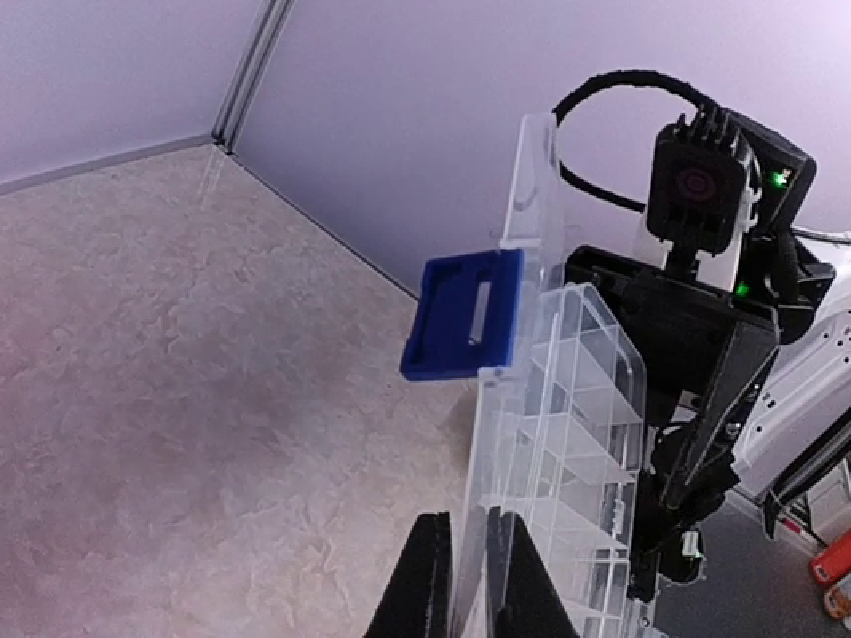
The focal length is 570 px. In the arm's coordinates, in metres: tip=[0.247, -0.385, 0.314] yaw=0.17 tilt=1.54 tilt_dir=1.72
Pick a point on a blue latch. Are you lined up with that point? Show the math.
Blue latch: at (463, 327)
Spot straight below the gripper: (466, 534)
Error right in the picture ≈ -0.016 m
Error up in the picture ≈ 0.020 m
Picture right, in the arm's axes = (cos(yaw), sin(yaw)) = (cos(0.17), sin(0.17)) = (0.986, 0.169)
Picture up, in the arm's axes = (-sin(yaw), cos(yaw)) = (-0.169, 0.986)
Move = error right × picture right + error up × picture up = -0.016 × (0.986, 0.169) + 0.020 × (-0.169, 0.986) = (-0.019, 0.017) m
Goal = tip + move = (0.247, -0.385) + (-0.019, 0.017) = (0.228, -0.368) m
Distance to move = √((-0.019)² + 0.017²) = 0.025 m
Lined up (within 0.02 m)? 0.025 ≥ 0.02, so no
